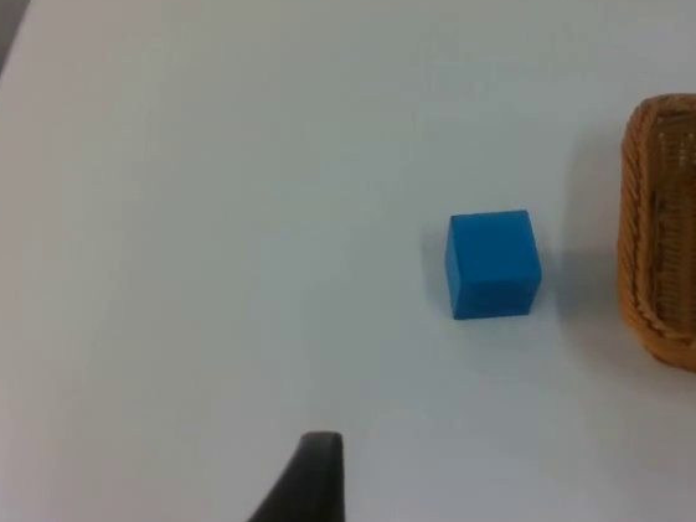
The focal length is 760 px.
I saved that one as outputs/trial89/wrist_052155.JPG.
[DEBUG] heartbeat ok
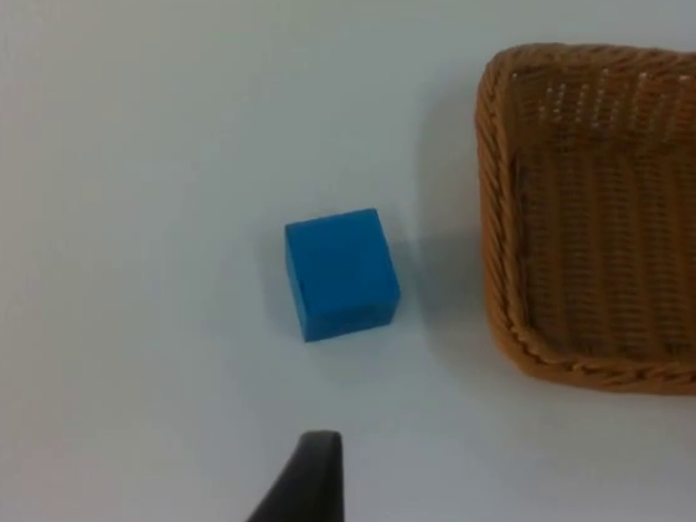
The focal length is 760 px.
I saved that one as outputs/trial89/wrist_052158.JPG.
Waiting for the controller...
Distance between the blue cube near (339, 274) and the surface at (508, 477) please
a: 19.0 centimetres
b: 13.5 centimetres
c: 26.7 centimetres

b: 13.5 centimetres

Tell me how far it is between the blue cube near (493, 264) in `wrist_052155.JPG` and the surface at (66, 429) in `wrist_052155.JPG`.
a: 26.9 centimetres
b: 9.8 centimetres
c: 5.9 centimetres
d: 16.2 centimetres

a: 26.9 centimetres

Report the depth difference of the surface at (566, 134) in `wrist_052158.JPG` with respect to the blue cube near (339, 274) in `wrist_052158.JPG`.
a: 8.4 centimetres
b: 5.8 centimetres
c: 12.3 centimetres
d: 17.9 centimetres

a: 8.4 centimetres

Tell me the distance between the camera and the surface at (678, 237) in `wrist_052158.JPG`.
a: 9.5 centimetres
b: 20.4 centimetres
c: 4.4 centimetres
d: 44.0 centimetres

d: 44.0 centimetres

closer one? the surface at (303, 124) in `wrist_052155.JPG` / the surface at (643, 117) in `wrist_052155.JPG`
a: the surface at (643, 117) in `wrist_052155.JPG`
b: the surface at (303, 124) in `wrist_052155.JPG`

a: the surface at (643, 117) in `wrist_052155.JPG`

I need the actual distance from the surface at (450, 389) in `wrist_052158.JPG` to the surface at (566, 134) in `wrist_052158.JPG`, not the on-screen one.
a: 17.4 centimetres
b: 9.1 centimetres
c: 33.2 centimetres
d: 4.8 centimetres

a: 17.4 centimetres

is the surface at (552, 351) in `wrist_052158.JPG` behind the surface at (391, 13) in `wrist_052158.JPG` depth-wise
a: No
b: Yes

a: No

